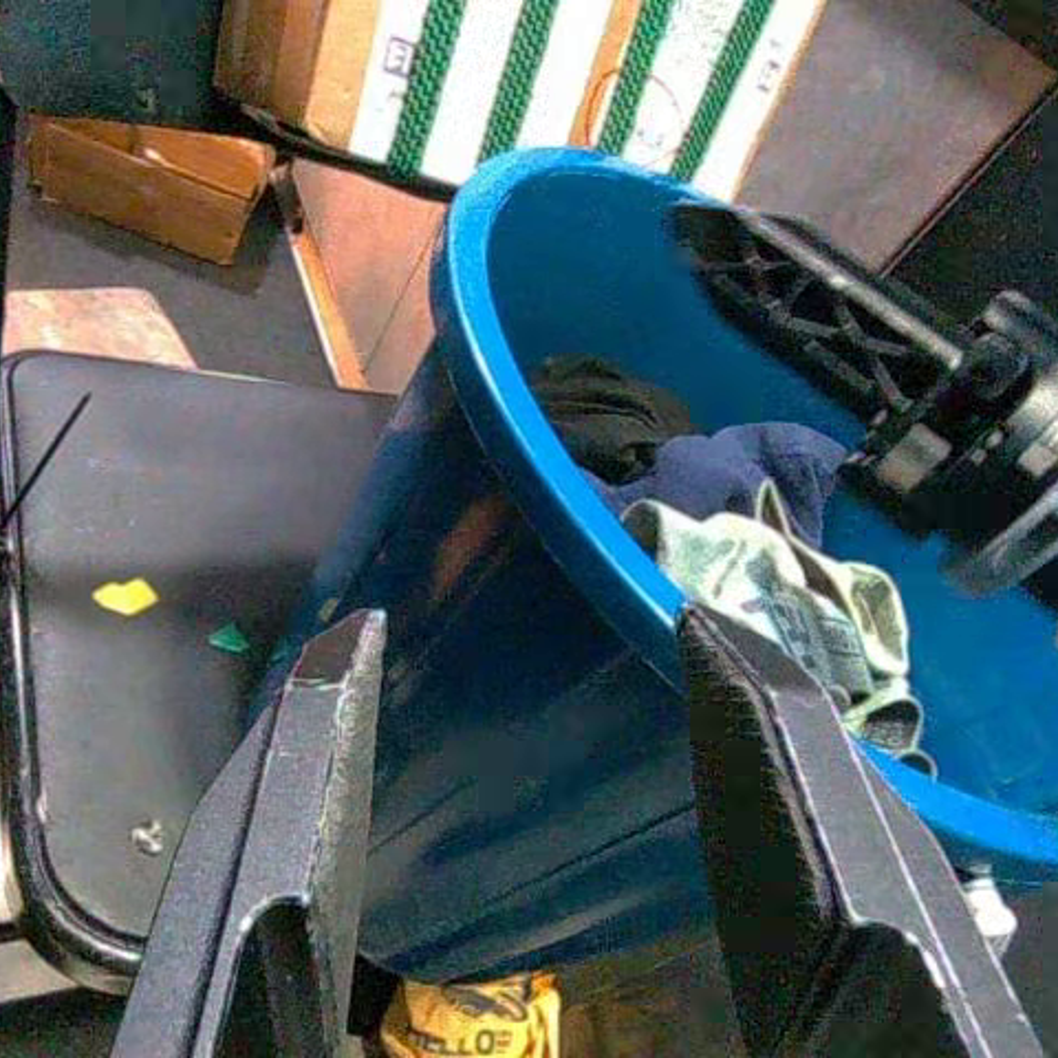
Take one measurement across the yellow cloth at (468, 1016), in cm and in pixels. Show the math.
Real size ≈ 15.8 cm
Edge pixels: (386, 1016), (558, 1016)
Apparent size = 558 − 386 = 172 px
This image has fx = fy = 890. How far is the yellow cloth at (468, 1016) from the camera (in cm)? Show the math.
Distance = focal length × real size / apparent size = 890 × 15.8 / 172 = 81.8 cm
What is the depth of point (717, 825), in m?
0.09
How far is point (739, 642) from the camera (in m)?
0.09
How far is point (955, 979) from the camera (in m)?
0.06
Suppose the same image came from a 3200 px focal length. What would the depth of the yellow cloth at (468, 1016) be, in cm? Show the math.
Distance = focal length × real size / apparent size = 3200 × 15.8 / 172 = 294.0 cm
